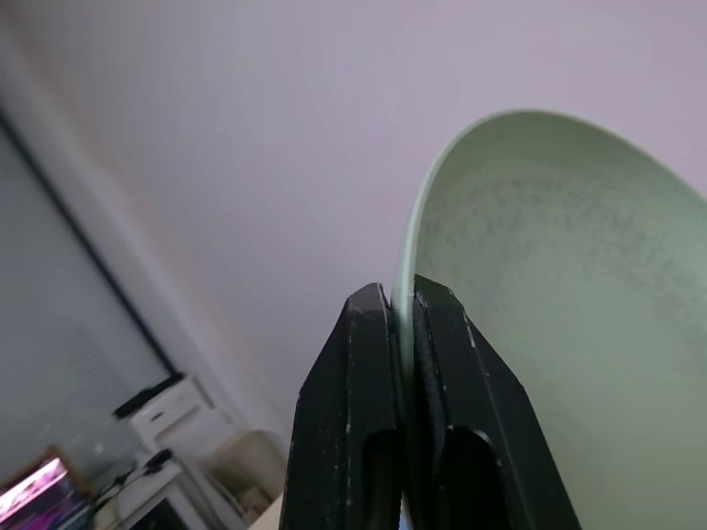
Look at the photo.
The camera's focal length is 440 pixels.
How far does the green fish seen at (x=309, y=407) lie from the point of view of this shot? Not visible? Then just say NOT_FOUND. NOT_FOUND
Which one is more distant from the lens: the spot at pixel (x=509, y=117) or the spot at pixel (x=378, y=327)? The spot at pixel (x=509, y=117)
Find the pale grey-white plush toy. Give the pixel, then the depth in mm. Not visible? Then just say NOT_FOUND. NOT_FOUND
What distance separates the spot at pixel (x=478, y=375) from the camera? 66 mm
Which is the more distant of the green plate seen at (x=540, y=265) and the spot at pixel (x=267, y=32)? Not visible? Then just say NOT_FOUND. The spot at pixel (x=267, y=32)
